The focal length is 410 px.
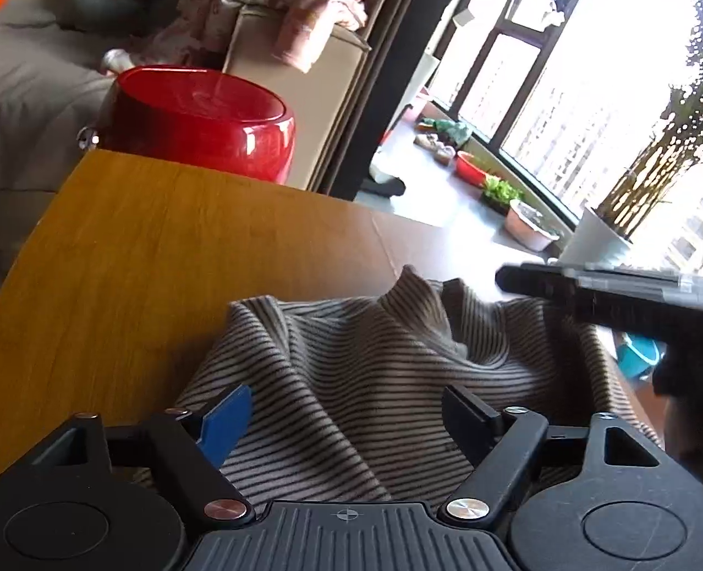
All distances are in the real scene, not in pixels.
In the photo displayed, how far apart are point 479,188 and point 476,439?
2.666 metres

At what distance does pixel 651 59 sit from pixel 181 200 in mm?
2657

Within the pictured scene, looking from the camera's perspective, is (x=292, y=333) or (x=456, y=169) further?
(x=456, y=169)

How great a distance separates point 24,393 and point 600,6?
3.192m

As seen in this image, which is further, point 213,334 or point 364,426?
point 213,334

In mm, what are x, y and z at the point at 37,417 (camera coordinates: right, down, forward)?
(-138, 58, 135)

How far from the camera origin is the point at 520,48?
264.6cm

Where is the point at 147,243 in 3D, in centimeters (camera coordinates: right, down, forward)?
(-13.3, -2.7, 24.5)

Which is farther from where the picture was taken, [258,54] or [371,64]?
[371,64]

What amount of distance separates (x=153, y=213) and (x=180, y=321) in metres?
0.103

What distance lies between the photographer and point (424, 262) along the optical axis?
1.207 ft

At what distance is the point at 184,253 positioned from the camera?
0.254 metres

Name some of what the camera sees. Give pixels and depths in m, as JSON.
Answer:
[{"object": "plant", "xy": [598, 241], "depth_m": 1.644}, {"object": "wooden table", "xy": [125, 269], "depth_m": 0.222}]

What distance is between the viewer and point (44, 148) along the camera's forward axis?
1.853 feet

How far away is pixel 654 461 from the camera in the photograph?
66mm

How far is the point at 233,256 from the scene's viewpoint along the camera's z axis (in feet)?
0.889

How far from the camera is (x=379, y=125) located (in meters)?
1.354

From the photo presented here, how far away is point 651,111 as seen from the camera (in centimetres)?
173.4
